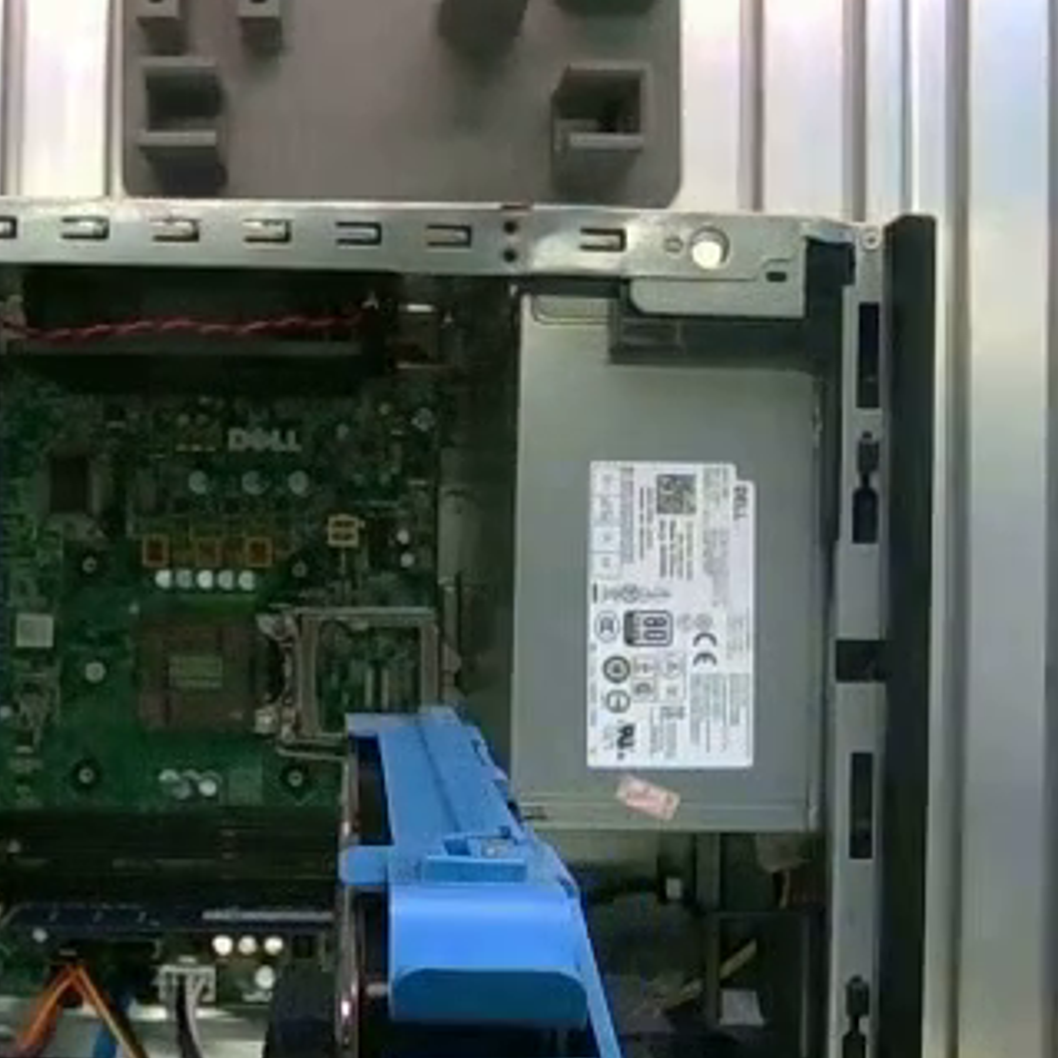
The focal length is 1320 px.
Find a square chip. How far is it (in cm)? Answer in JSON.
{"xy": [194, 661], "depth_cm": 47.2}
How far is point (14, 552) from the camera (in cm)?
47.2
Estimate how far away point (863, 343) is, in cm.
32.7
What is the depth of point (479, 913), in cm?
12.9
